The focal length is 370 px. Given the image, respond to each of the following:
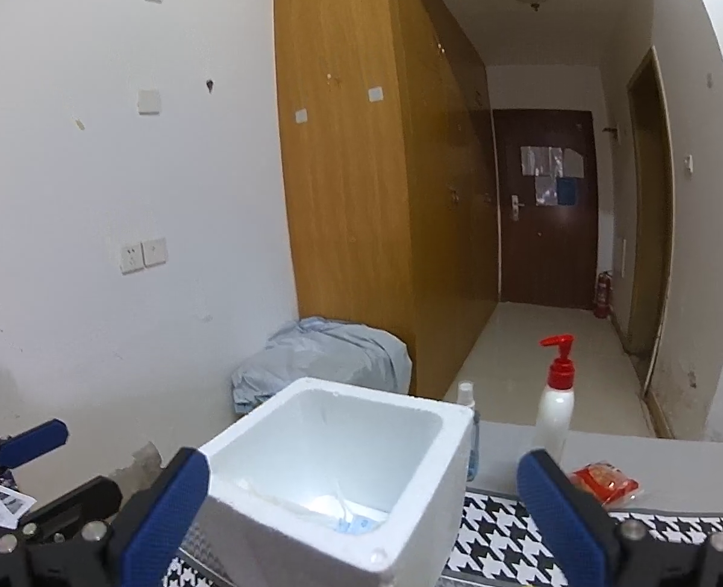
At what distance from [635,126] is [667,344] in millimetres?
1555

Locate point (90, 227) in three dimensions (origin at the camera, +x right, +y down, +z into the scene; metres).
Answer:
(-0.797, -0.226, 0.867)

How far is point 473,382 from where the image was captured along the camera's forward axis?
214.7 centimetres

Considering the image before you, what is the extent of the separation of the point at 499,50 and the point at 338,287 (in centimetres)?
294.9

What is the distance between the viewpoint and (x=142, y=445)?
101.2cm

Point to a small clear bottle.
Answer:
(466, 397)

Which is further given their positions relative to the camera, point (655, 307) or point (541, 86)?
point (541, 86)

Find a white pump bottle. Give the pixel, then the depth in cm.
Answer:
(553, 411), 31.5 cm

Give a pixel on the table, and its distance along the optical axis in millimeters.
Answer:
(664, 453), 360 millimeters

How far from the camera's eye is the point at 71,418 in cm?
79.3

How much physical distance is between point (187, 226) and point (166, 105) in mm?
464

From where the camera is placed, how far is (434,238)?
169.9 cm

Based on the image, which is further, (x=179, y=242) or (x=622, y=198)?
(x=622, y=198)

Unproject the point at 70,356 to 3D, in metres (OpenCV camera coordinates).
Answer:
(-0.842, 0.148, 0.813)

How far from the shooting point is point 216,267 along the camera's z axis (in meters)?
1.326

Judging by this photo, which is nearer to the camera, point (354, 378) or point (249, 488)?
point (249, 488)

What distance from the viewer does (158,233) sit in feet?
3.589

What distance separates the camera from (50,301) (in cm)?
76.0

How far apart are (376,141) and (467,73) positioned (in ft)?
5.570

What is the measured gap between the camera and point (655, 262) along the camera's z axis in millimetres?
2013
